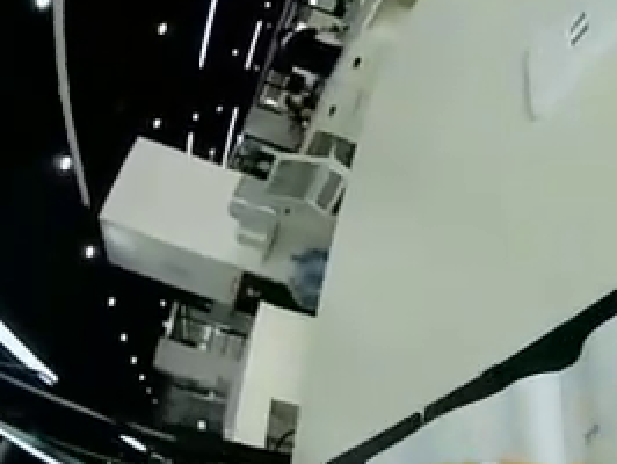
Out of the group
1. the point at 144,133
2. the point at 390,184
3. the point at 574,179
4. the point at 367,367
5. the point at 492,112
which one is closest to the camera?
the point at 574,179

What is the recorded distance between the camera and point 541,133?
18.5 cm

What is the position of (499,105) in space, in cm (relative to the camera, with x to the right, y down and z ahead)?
(9.9, -6.9, 24.1)

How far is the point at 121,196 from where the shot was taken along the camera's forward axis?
4568 millimetres

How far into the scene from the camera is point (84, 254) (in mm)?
4642

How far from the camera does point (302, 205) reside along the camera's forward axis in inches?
138.90

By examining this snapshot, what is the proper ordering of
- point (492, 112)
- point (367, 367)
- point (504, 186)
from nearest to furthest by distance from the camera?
1. point (504, 186)
2. point (492, 112)
3. point (367, 367)

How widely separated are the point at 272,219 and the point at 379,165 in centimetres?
332.9

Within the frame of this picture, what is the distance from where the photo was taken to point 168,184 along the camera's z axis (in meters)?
4.60

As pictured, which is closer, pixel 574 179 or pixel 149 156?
pixel 574 179

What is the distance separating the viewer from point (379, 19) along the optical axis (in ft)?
7.74

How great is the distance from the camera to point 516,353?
151mm

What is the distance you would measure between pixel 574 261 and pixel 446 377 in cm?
8.8

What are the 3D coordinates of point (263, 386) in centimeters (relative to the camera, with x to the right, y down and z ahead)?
(-21.1, 61.8, 195.4)

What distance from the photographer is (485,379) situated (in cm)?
16.5

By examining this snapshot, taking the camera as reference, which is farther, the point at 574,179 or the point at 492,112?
the point at 492,112

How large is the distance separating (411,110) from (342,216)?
0.23 metres

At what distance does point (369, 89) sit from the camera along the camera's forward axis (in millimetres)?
2477

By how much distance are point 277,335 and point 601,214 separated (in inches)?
76.27

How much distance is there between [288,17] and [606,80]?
539.0 centimetres

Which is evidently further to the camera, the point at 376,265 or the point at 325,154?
the point at 325,154

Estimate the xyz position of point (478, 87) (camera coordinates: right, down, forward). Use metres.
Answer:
(0.104, -0.094, 0.288)

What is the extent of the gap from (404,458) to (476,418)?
75 millimetres
